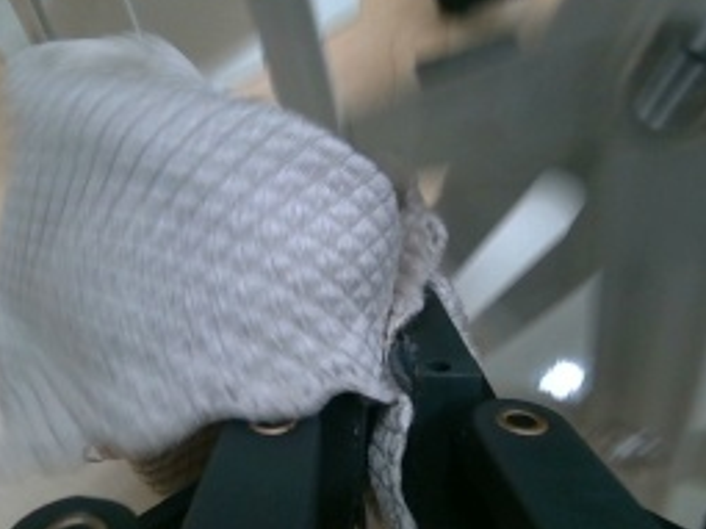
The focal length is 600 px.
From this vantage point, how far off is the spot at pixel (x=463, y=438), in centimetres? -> I'd say 7.5 centimetres.
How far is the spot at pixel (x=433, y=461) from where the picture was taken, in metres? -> Around 0.082 metres.
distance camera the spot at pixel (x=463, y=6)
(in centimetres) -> About 27.0 centimetres from the camera.
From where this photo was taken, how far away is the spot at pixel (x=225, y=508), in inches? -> Looks like 2.3 inches.
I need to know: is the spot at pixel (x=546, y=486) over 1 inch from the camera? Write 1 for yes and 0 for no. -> 1
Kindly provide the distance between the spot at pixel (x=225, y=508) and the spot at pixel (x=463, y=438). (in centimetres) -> Just about 3.2 centimetres.
